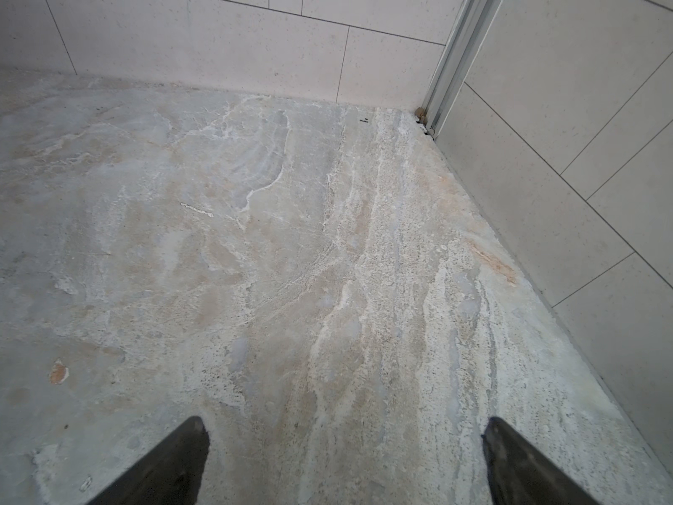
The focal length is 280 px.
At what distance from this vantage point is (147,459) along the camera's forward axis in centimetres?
6.9

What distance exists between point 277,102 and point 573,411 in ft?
1.318

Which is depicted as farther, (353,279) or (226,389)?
(353,279)

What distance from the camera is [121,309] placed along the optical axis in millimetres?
169

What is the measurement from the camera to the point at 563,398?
0.193 meters

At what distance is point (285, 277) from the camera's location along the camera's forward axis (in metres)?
0.207

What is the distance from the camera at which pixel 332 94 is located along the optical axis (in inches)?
16.61

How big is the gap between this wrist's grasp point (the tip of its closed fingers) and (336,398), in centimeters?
7.6

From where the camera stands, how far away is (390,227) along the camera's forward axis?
26.5 cm

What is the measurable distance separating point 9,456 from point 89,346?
1.97 inches

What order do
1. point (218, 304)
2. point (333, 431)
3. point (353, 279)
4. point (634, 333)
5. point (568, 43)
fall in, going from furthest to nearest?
1. point (568, 43)
2. point (634, 333)
3. point (353, 279)
4. point (218, 304)
5. point (333, 431)

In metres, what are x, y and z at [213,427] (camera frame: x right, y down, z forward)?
(-0.064, 0.085, 0.141)

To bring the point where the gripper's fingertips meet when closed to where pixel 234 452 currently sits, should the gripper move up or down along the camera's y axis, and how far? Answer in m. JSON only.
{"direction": "down", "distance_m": 0.037}

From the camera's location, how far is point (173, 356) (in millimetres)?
159

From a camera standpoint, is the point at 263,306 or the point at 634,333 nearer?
the point at 263,306

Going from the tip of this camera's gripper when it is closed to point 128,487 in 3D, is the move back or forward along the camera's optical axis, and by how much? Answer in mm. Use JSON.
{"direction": "back", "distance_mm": 30}

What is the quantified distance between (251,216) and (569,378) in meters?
0.272

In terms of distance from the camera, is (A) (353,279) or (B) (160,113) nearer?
(A) (353,279)

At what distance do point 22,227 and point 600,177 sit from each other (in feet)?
1.515

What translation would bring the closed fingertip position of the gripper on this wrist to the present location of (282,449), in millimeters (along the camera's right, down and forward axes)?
(-27, 39, 51)

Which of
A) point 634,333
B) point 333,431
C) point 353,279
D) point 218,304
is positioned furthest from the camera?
point 634,333

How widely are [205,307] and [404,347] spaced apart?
135mm

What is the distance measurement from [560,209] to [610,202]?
0.042m

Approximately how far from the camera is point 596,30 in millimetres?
272

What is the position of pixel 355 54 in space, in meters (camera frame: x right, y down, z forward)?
(0.025, -0.245, 0.394)

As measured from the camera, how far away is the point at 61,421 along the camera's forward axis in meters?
0.130

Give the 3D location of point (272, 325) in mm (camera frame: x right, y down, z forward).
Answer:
(-42, 45, 182)
